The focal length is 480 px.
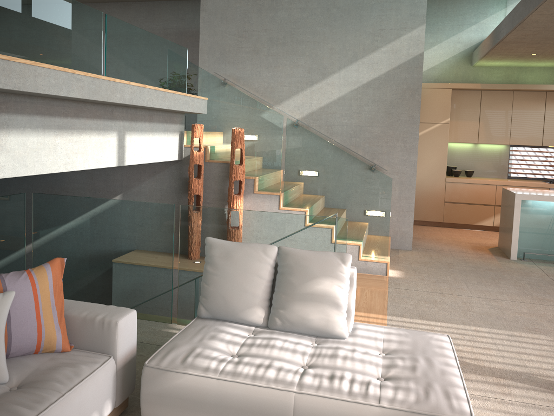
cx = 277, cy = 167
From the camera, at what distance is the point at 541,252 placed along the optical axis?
6.51m

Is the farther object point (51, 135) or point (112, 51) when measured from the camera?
point (112, 51)

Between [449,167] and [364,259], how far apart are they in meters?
4.16

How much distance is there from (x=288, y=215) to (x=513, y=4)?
6.82m

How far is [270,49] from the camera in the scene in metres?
7.06

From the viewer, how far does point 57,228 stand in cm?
409

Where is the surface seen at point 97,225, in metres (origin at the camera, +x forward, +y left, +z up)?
(3.99, 1.50, -0.48)

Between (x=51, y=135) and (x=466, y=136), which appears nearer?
(x=51, y=135)

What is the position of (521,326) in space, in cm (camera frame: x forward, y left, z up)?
(413, -211, -137)

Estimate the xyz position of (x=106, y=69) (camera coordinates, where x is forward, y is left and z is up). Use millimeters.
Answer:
(4142, 1479, 855)

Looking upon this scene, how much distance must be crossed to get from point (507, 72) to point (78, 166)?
7.76 metres

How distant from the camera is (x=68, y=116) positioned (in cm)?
383

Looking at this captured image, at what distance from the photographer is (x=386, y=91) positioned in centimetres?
671

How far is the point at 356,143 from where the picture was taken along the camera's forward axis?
685 cm

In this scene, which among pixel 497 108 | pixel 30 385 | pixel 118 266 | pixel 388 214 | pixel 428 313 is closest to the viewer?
pixel 30 385

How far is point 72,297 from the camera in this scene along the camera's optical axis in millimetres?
4098

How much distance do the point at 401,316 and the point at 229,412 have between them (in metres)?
2.38

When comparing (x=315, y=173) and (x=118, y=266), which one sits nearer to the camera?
(x=118, y=266)

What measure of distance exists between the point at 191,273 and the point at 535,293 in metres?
3.66

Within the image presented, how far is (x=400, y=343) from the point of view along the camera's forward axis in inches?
109

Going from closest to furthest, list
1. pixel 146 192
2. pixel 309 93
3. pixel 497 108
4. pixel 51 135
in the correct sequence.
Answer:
pixel 51 135, pixel 146 192, pixel 309 93, pixel 497 108

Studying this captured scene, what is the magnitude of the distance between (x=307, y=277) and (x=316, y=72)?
14.9 ft

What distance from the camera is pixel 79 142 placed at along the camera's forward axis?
398cm
